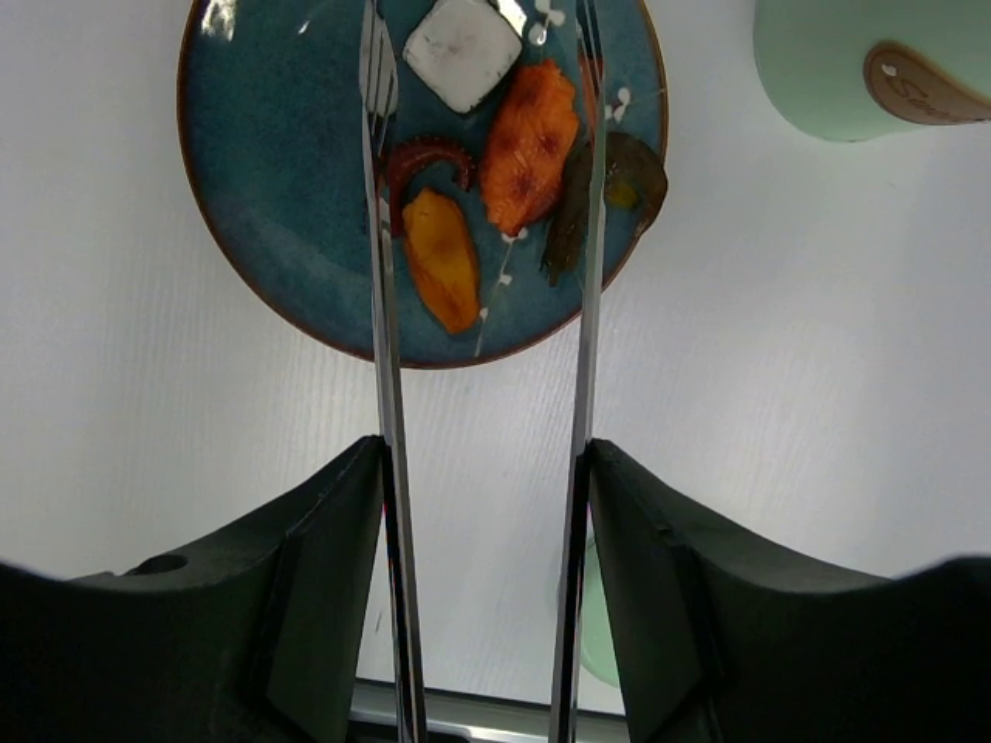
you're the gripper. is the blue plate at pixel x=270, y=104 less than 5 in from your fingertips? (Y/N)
N
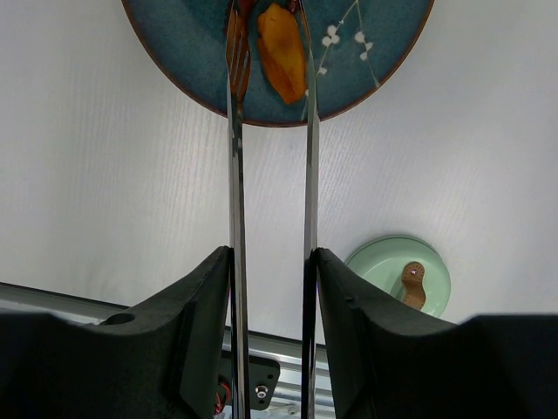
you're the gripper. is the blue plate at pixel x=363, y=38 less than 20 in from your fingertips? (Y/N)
Y
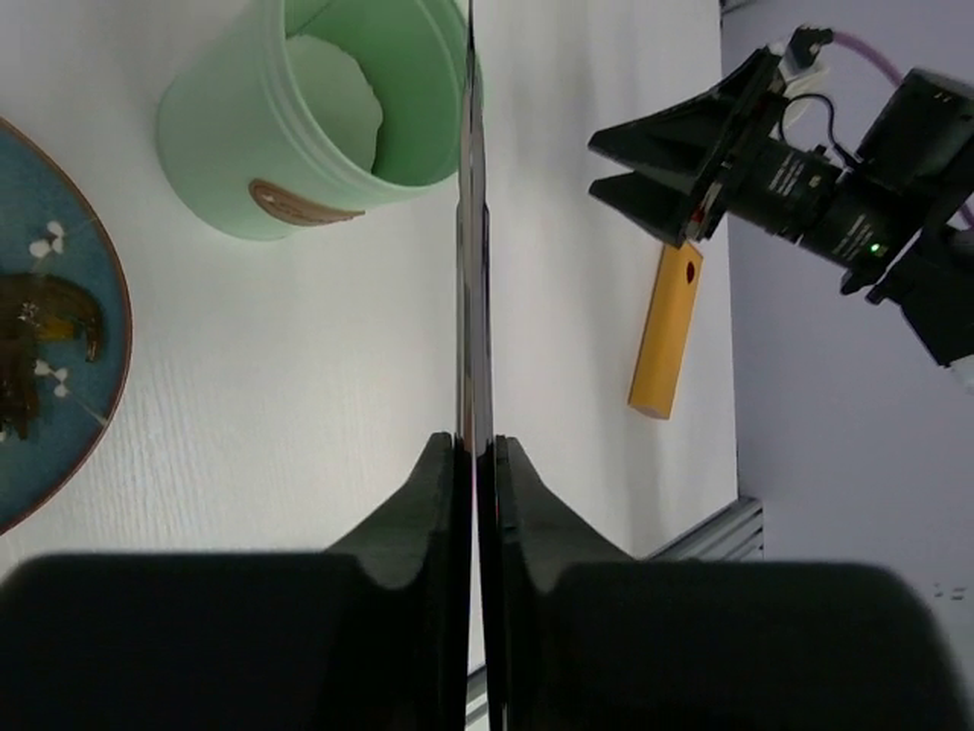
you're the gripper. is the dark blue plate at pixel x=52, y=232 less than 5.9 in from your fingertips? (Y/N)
N
